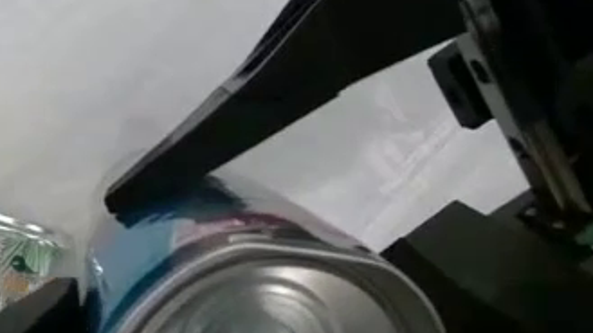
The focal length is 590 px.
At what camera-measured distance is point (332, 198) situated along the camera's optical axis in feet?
1.051

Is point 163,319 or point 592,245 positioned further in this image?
point 592,245

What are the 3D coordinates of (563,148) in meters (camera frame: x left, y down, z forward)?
(-0.056, -0.003, 0.137)

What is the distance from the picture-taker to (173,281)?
85 mm

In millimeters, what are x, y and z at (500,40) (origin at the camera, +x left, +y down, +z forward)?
(-41, -26, 132)

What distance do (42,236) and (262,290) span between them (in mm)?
156

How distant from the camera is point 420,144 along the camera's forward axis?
1.135 feet

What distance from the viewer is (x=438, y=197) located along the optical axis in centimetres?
34.6

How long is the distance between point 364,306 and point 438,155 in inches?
10.45

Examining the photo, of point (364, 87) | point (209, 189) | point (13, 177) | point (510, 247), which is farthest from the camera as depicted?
point (364, 87)

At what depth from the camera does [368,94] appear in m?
0.339

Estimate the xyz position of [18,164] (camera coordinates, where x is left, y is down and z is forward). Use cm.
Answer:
(13.3, -0.1, 26.4)

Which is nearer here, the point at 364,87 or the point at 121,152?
the point at 121,152

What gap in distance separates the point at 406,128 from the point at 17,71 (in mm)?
211

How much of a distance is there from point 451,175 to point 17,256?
0.793 ft

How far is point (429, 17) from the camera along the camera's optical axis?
111 millimetres

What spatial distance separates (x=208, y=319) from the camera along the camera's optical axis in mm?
88

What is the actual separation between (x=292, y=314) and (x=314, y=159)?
0.755 feet

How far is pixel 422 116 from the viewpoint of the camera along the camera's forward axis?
1.144 ft

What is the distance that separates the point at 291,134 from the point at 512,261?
18.4 centimetres

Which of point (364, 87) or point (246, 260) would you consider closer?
point (246, 260)

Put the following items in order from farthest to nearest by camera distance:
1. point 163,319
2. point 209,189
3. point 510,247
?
point 510,247, point 209,189, point 163,319

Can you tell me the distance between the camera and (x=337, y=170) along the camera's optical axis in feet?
1.065
